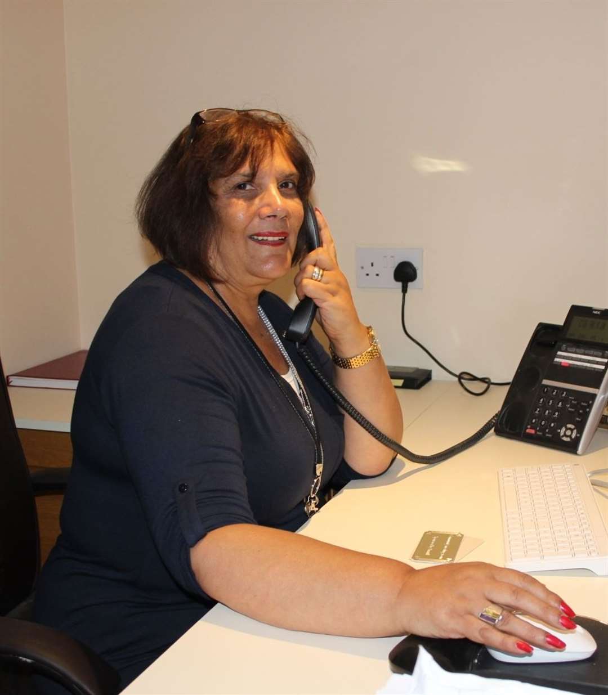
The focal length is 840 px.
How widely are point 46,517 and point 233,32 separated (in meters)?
1.27

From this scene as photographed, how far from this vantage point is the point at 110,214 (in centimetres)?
232

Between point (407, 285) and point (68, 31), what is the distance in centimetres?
115

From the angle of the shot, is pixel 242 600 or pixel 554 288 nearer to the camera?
pixel 242 600

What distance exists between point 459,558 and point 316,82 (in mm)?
1377

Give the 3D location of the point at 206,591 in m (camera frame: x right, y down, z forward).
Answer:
(-0.11, 0.28, 0.96)

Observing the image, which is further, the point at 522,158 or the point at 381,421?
the point at 522,158

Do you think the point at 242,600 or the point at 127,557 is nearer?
the point at 242,600

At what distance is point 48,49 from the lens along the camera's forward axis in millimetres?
2193

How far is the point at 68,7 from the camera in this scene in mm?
2242

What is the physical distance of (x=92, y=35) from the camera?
224cm

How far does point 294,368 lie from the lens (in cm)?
145

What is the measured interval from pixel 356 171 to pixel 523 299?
519mm

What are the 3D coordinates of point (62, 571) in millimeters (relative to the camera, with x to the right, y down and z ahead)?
(-349, 325, 1211)

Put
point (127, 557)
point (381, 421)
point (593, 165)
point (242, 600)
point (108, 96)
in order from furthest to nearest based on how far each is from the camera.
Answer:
point (108, 96) → point (593, 165) → point (381, 421) → point (127, 557) → point (242, 600)

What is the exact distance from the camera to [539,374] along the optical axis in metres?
1.67

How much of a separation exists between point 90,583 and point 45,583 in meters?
0.09

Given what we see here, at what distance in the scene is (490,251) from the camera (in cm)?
201

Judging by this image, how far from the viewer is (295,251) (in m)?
1.56

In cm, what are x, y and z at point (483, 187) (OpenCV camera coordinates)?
(43, -38, 199)

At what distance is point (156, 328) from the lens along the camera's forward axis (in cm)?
111

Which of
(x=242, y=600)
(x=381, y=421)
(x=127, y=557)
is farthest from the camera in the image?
(x=381, y=421)

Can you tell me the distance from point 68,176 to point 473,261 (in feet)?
3.72
